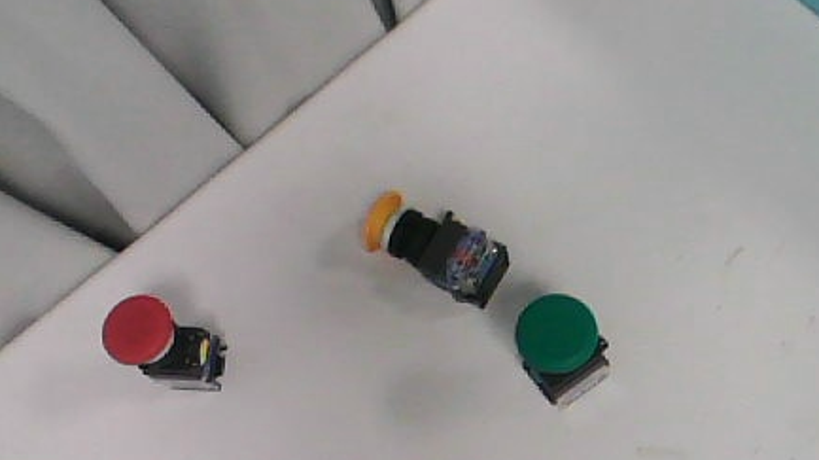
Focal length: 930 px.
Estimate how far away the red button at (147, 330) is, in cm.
49.8
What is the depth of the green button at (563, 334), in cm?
42.5
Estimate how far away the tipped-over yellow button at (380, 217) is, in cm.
52.5
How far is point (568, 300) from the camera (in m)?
0.43
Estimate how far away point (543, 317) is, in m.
0.43
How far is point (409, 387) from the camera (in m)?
0.52
